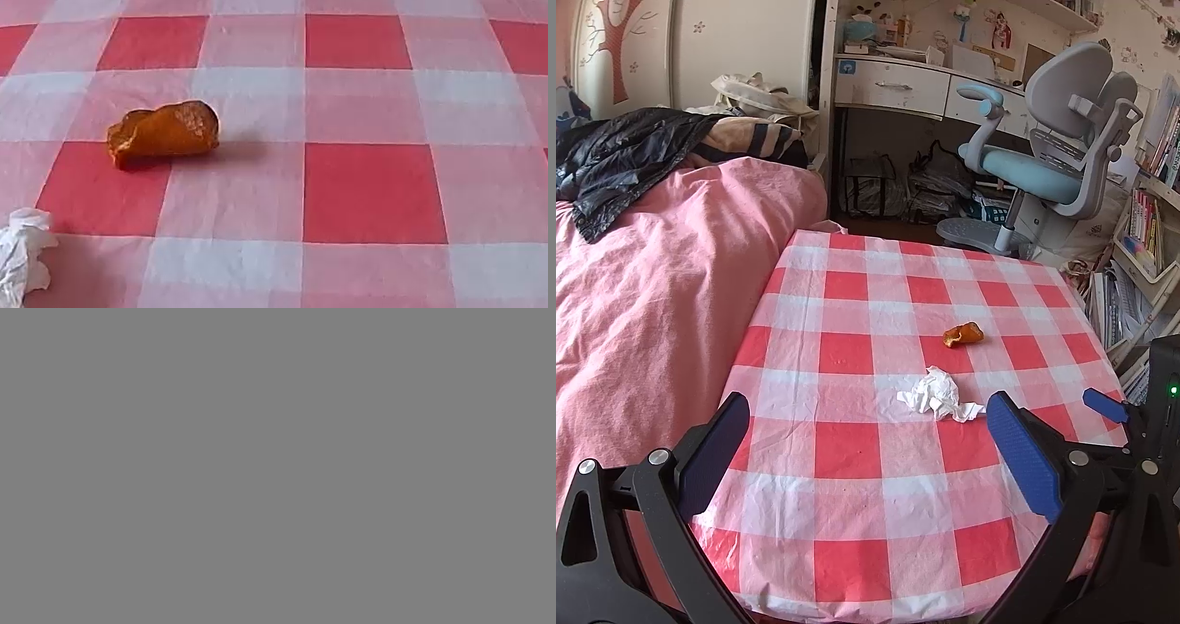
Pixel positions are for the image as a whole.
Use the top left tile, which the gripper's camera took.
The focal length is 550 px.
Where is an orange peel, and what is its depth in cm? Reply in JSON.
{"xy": [162, 131], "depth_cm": 22.4}
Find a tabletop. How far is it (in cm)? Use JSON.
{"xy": [367, 186], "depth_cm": 21.5}
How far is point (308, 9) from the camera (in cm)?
30.7
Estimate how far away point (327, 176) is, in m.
0.221
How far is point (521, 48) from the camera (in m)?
0.268
